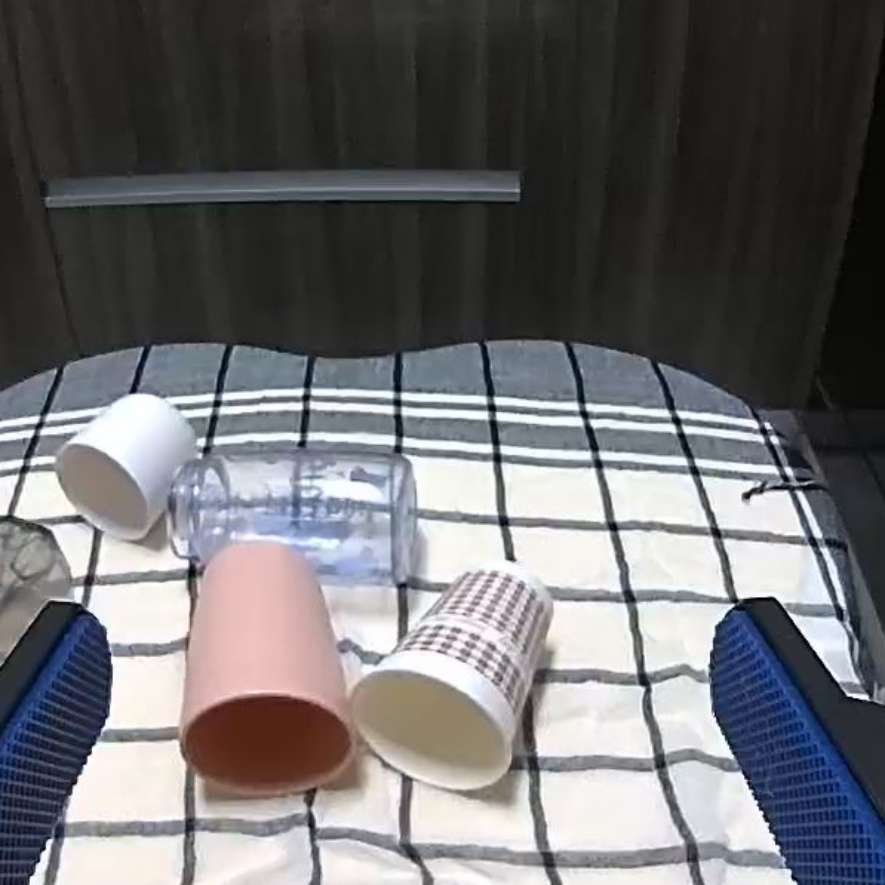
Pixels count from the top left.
Sweeping a vertical line from the image's left edge toward its right, would it reach the checked paper cup at (461,673) before the pink plastic cup at (261,669)? -> no
To bring the checked paper cup at (461,673) toward the pink plastic cup at (261,669), should the gripper drag it leftward in the image? -> yes
